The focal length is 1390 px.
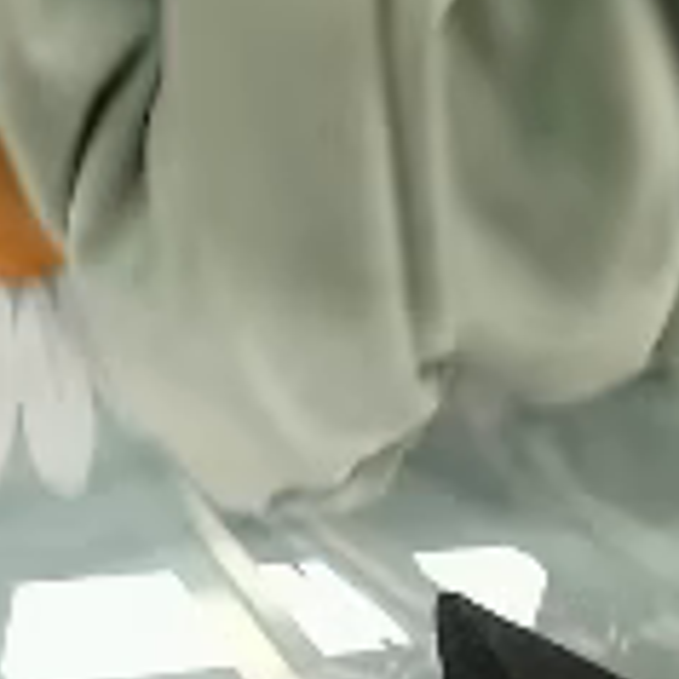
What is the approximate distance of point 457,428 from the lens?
30.1 centimetres

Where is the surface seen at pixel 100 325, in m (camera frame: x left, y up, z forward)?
(0.041, 0.003, 0.239)

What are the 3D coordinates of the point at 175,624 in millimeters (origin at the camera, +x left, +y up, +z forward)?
(33, -57, 274)

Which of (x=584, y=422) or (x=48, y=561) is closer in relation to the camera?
(x=48, y=561)

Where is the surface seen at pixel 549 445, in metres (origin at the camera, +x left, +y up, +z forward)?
(-0.047, -0.024, 0.318)

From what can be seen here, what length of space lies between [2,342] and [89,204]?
0.036 metres

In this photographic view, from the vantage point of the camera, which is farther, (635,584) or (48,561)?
(635,584)

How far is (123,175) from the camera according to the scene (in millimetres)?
214

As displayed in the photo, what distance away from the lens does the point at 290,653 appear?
294mm

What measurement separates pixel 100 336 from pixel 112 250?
0.084 feet

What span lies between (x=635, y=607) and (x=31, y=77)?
21.6cm

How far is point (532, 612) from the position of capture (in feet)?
1.090

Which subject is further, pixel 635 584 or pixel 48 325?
pixel 635 584

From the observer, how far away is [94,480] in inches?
9.98

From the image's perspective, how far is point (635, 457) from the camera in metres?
0.336

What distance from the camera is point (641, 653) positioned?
1.189 feet

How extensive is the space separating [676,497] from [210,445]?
0.150 m

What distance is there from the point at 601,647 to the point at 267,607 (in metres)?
0.106

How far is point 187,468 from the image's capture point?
25.5cm

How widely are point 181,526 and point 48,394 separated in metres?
0.042

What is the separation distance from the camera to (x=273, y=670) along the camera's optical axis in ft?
0.961
